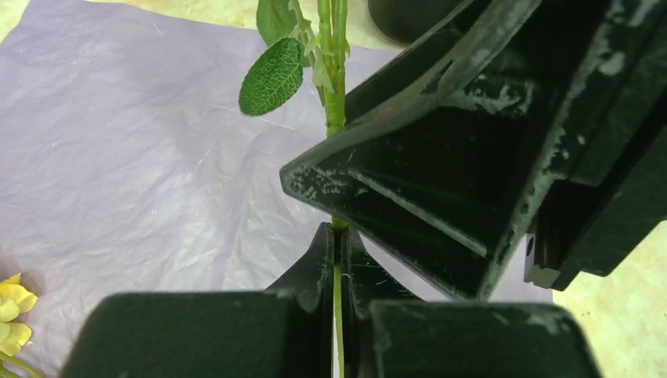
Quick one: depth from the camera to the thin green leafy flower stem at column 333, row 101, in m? 0.112 meters
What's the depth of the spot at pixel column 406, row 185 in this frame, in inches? 3.8 inches
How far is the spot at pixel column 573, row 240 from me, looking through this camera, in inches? 3.3 inches
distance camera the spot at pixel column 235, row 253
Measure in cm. 27.7 centimeters
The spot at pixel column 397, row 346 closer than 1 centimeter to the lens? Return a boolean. False
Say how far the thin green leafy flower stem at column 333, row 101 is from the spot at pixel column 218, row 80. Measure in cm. 25.1 centimeters
